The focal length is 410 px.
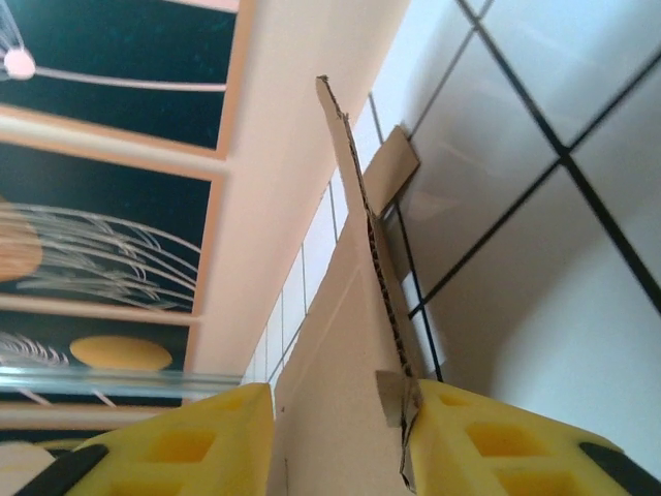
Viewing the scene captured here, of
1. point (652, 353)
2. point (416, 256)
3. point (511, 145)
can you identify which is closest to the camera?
point (652, 353)

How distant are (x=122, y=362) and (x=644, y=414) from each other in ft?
2.871

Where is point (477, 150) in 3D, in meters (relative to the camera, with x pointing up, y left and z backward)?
(0.046, -0.066, -0.183)

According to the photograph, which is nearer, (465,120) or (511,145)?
(511,145)

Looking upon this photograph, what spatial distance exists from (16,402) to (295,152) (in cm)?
76.4

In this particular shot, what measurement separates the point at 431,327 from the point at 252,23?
273mm

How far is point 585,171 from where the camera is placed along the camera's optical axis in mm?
129

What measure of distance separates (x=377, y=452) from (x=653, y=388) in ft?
0.530

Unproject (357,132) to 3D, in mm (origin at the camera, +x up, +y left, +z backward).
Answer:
(101, -23, -343)

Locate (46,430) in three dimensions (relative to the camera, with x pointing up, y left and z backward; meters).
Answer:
(-0.334, 0.532, -0.759)

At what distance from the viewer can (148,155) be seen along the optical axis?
416 millimetres

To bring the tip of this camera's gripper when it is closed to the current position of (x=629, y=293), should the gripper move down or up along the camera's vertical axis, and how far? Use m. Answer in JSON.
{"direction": "up", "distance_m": 0.023}

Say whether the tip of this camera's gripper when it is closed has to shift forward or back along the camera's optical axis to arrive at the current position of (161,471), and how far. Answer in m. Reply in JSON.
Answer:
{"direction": "back", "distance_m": 0.035}

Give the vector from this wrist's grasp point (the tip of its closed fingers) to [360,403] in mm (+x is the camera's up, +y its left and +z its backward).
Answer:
(-62, -18, -168)

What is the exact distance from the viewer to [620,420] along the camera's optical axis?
10.8 centimetres

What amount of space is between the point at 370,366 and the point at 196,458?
0.638 ft

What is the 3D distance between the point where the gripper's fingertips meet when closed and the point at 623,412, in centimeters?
7.7

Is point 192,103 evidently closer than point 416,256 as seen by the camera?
No

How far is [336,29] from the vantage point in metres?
0.328

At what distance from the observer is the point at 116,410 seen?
2.665 ft

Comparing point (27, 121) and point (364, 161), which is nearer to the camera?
point (364, 161)

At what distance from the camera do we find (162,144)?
0.406 meters

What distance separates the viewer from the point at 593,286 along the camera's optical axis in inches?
4.74

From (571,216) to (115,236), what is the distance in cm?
51.6

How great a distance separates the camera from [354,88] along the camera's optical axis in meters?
0.366

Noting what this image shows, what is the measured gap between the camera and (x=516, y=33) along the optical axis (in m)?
0.168

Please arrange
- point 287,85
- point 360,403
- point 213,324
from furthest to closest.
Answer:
point 213,324 → point 287,85 → point 360,403
